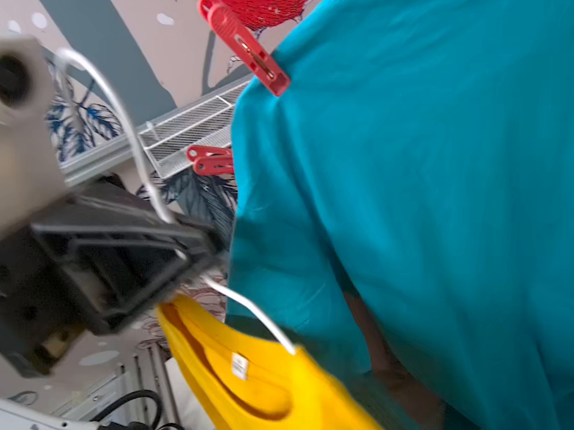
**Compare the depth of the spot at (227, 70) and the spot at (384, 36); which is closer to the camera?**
The spot at (384, 36)

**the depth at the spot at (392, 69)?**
About 23.0 cm

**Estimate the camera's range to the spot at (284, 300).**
About 23.5 cm

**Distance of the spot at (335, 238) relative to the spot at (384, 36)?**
About 12.9 cm

